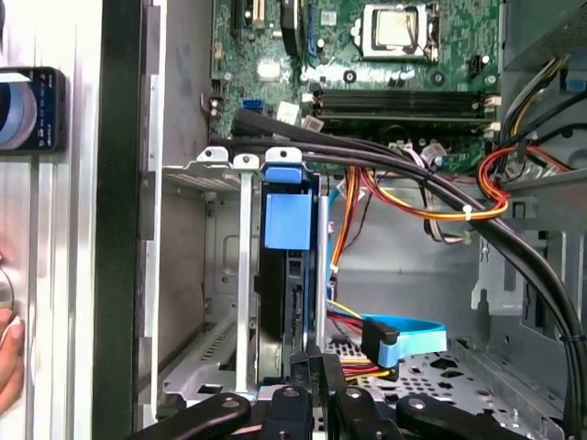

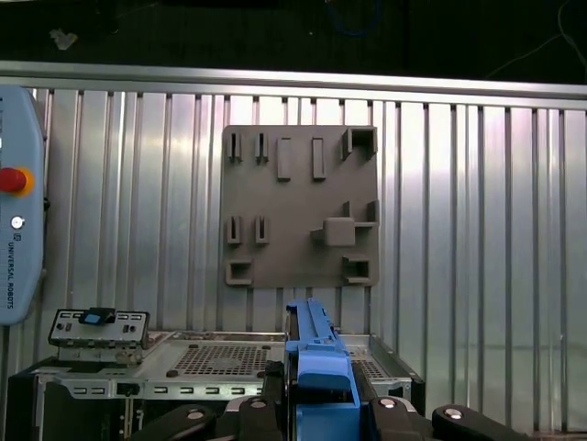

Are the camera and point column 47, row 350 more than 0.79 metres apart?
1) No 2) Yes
1
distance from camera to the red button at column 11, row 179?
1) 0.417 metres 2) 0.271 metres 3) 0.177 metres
1
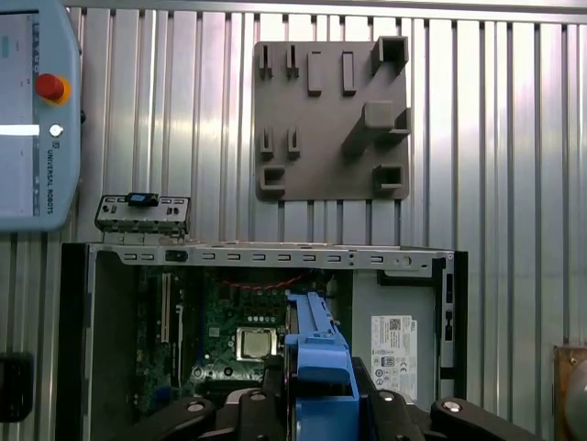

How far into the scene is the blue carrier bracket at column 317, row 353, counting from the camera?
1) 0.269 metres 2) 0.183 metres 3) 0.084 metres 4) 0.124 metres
4
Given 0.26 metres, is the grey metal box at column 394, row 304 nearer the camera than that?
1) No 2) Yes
1
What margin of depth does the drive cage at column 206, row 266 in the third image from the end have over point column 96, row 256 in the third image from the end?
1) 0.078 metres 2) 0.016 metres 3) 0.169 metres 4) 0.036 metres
3
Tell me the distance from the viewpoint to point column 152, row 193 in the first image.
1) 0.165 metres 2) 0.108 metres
1
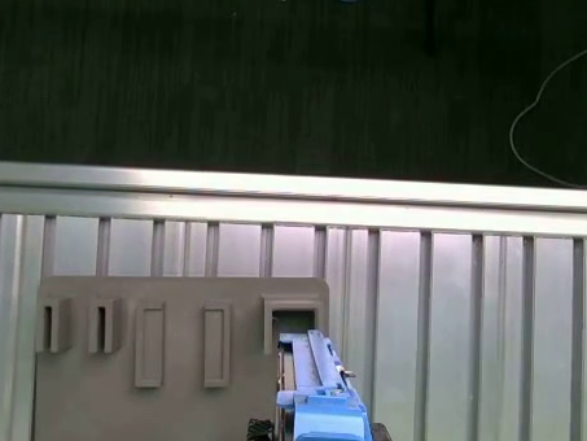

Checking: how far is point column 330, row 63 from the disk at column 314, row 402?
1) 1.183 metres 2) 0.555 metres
1
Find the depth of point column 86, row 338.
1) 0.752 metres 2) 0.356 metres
2
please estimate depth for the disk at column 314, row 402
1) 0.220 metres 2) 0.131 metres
2
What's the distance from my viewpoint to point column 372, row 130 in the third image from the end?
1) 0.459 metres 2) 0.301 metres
1
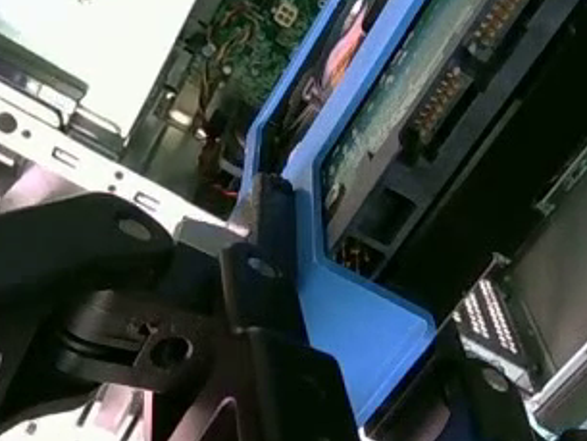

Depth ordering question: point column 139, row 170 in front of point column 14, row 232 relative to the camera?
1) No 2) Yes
1
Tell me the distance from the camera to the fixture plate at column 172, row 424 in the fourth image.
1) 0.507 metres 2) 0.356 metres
2
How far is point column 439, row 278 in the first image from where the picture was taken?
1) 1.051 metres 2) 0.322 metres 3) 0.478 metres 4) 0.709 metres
2
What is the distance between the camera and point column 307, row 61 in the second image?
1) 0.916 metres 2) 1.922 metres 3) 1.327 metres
3
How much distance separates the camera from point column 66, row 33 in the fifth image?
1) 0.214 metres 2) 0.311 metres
2
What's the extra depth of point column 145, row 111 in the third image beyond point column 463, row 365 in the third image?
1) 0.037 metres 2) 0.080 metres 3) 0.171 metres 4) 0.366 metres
3
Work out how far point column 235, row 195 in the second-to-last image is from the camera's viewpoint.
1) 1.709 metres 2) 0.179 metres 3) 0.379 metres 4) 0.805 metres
3
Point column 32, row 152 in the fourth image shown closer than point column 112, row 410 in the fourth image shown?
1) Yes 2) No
2
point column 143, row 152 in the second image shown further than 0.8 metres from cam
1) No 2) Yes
1
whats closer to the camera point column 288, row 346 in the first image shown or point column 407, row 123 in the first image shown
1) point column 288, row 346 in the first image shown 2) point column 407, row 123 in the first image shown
1
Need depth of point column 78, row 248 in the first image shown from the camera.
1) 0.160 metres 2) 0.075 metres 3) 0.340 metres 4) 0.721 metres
3
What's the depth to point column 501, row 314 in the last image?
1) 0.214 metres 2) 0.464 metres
2
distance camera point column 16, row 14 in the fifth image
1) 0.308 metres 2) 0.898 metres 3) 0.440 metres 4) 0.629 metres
1
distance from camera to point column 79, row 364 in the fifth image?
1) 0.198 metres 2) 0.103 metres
2
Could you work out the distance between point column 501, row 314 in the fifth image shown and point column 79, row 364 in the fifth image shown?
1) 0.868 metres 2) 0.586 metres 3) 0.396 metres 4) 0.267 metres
3
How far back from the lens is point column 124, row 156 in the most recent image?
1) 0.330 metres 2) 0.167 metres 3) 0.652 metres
1
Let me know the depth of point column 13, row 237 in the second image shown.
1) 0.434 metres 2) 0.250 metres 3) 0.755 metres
1
